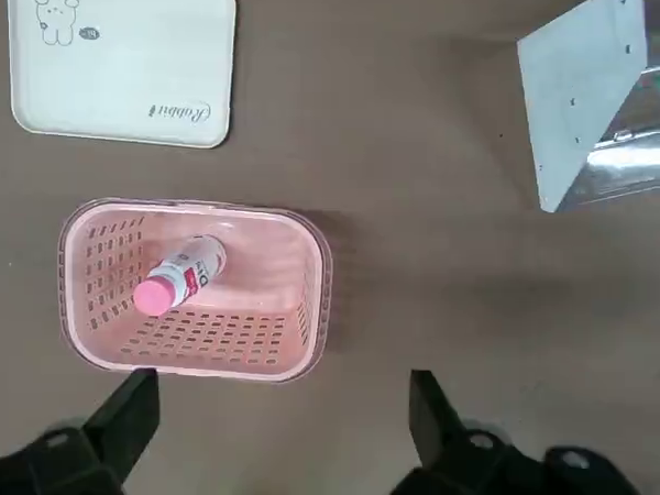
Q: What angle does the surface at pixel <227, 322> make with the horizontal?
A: ~82 degrees.
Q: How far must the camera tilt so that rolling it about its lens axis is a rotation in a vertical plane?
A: ~79 degrees.
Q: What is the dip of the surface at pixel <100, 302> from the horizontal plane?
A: ~84 degrees.
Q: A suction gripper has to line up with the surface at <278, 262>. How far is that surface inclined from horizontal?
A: ~2 degrees.
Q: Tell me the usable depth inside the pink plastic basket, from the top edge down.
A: ~173 millimetres.
